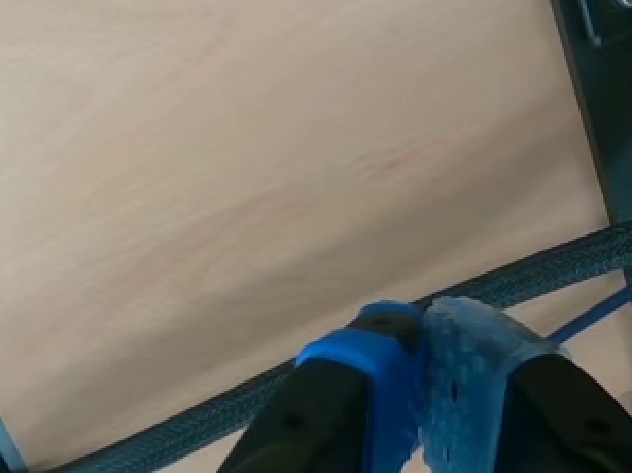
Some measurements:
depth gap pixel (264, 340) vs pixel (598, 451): 214 millimeters
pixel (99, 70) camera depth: 278 millimeters
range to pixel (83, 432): 303 millimeters
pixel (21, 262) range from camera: 289 millimeters
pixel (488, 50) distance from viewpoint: 280 millimeters
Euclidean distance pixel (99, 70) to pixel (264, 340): 109 millimeters
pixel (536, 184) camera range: 288 millimeters
